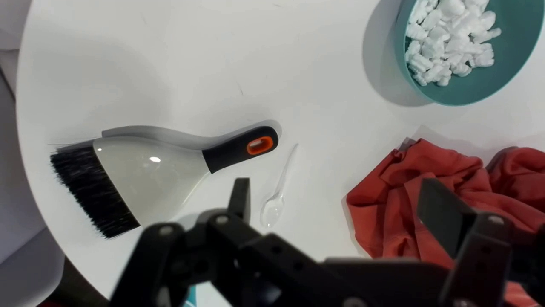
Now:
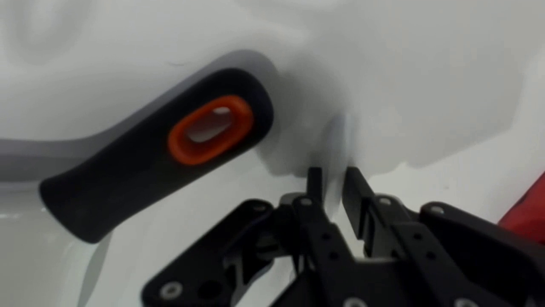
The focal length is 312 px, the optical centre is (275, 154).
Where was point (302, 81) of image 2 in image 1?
[288, 132]
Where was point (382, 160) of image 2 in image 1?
[310, 163]
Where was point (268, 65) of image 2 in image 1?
[278, 125]
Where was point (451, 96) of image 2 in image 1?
[336, 145]
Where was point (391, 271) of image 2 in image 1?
on the gripper
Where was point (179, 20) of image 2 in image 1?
[254, 107]
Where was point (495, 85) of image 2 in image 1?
[351, 144]
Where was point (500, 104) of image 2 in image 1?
[353, 151]
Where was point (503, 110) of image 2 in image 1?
[353, 153]
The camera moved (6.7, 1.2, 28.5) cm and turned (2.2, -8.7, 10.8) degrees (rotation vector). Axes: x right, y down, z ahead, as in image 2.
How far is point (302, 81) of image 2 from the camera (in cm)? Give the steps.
Match in image 1: (288, 132)
Lens distortion: small
Corrected for the turn = (288, 132) rotated by (-2.2, 8.7, -10.8) degrees = (332, 137)
Shift in y = 137 - 81 = 56 px
Pixels from centre = 137 - 154 = -17 px
Depth = (focal length · move down - pixels from centre · move ahead) / shift = (312 · 1.2 - (-17) · 28.5) / 56 = (374.4 - (-484.5)) / 56 = 858.9 / 56 = 15.3 cm
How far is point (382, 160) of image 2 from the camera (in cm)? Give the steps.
Match in image 1: (310, 163)
Lens distortion: small
Corrected for the turn = (310, 163) rotated by (-2.2, 8.7, -10.8) degrees = (361, 164)
Shift in x = 361 - 382 = -21 px
Pixels from centre = 361 - 275 = 86 px
Depth = (focal length · move right - pixels from centre · move ahead) / shift = (312 · 6.7 - 86 · 28.5) / (-21) = (2090.4 - 2451) / (-21) = -360.6 / (-21) = 17.2 cm
